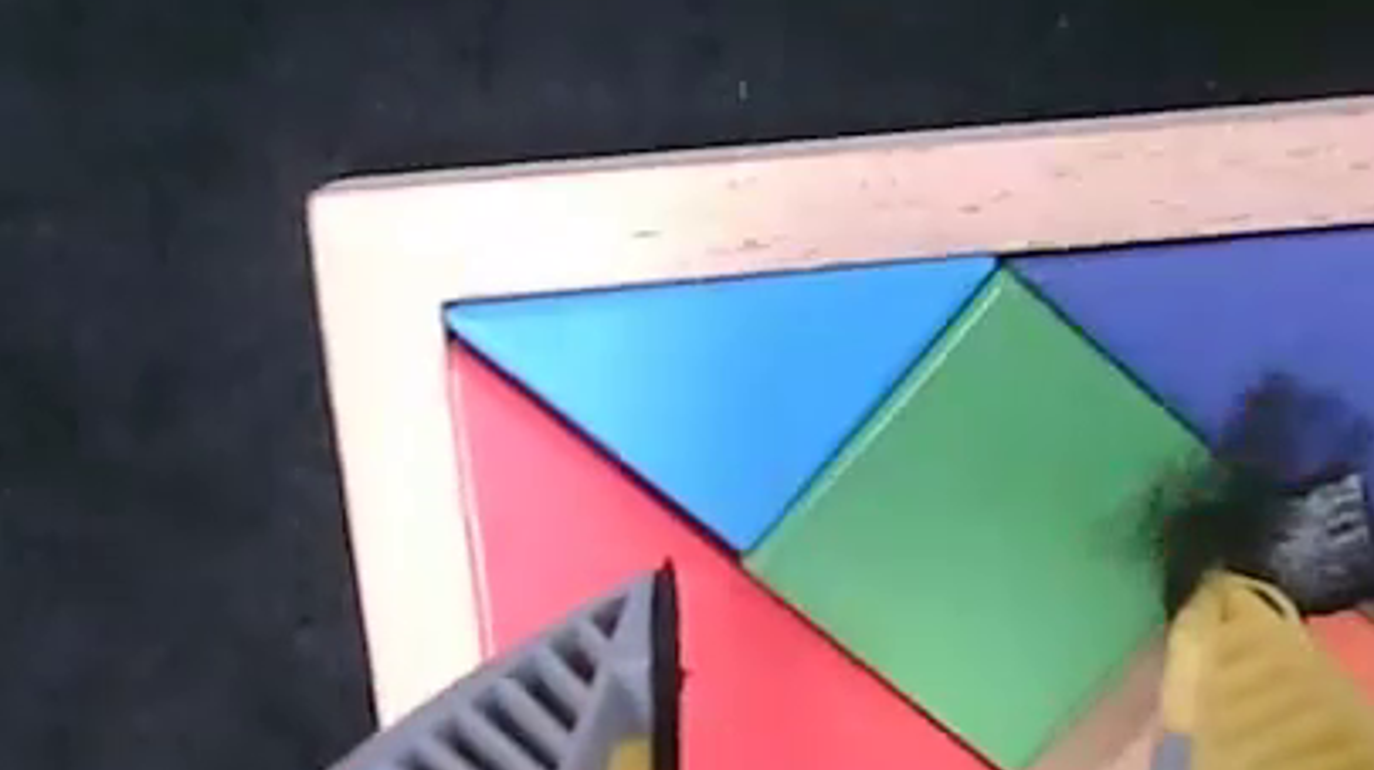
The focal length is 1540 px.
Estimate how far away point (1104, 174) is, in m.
0.130
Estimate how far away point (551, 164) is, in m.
0.131
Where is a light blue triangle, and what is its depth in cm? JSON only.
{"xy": [720, 381], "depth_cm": 13.1}
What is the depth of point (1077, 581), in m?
0.137
